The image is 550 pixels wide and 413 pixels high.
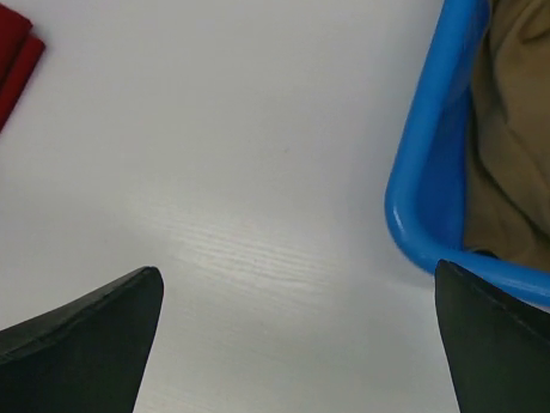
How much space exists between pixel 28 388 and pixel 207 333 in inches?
13.28

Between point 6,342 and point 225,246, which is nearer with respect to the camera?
point 6,342

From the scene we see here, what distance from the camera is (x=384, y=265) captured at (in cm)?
38.7

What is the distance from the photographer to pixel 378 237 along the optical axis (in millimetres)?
394

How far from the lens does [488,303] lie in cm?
10.2

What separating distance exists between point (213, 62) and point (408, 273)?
27.6 cm

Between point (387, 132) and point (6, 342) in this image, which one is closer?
point (6, 342)

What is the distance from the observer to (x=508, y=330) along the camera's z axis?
0.292ft

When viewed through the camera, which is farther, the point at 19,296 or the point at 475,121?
the point at 19,296

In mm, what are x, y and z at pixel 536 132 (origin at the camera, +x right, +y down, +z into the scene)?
(190, -54, 329)

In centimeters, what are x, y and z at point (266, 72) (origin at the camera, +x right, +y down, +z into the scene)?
(-0.8, -12.8, 45.8)

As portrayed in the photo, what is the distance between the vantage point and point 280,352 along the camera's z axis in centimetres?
39.2

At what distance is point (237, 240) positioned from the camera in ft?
1.392

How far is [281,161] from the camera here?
1.416 ft

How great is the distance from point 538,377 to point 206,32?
1.544 ft

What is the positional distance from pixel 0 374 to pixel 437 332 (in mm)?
343

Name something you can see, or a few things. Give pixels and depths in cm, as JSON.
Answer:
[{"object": "bin", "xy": [431, 103], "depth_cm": 27.9}]

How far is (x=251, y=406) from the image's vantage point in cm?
38.7
